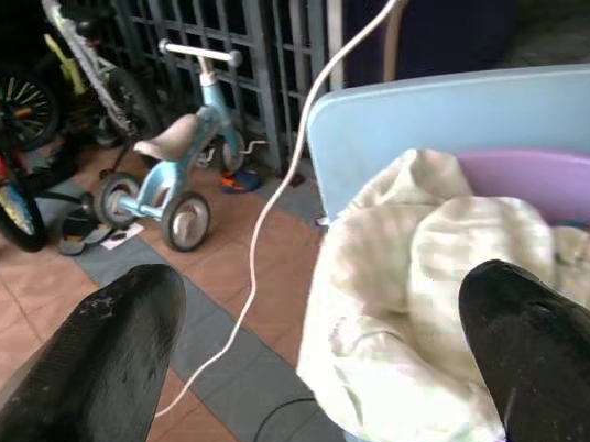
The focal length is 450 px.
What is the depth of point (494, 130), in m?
0.451
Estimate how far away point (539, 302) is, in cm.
7.6
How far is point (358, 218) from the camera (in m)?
0.359
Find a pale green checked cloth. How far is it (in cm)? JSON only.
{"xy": [386, 363], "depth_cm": 26.4}
